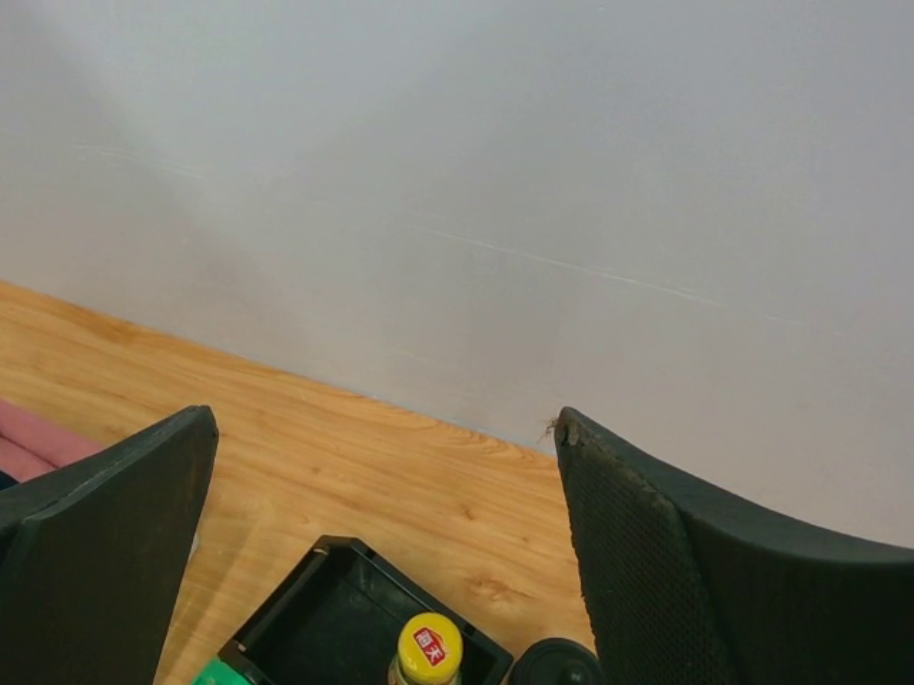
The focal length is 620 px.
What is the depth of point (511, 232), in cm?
44.5
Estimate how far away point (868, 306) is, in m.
0.388
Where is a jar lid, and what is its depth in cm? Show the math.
Location: (432, 642)
Opposite edges: (398, 648), (461, 648)
Span in pixels = 461 - 398 = 63 px
Real span ≈ 3.2 cm
Distance from the camera = focal length · real span / span in pixels = 620 · 3.2 / 63 = 31.5 cm
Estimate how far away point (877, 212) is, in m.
0.347
